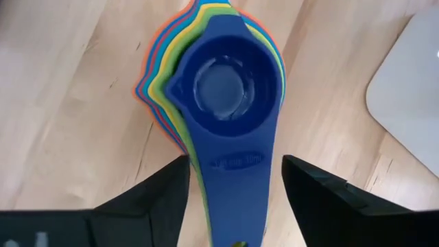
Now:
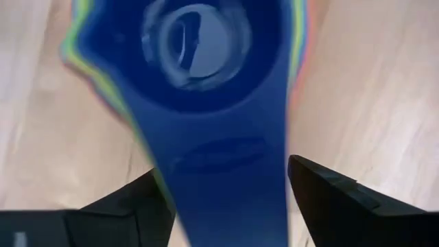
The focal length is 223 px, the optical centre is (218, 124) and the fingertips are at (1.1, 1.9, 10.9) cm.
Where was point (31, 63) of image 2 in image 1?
[67, 76]
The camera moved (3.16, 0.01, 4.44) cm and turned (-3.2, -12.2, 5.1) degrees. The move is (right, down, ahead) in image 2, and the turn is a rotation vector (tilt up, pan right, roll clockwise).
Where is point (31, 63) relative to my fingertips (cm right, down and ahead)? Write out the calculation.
Same point in image 1: (67, 76)
Lens distortion: small
With the camera's turn undone = (67, 76) rotated by (3.2, 12.2, -5.1) degrees = (123, 79)
Shift in x = 123 − 31 = 92 px
Pixels from centre = 123 − 218 = -95 px
Depth = (focal length × move right − pixels from centre × move ahead) ÷ shift = (223 × 3.16 − (-95) × 4.44) ÷ 92 = (704.68 − (-421.8)) ÷ 92 = 1126.48 ÷ 92 = 12.2 cm
Right of the camera ≈ -10.4 cm
Down from the camera ≈ -3.4 cm
Offset = (right, down, depth) − fingertips = (-10.4, -3.4, 12.2) − (1.1, 1.9, 10.9) = (-11.5, -5.3, 1.3) cm
Between the fingers? no
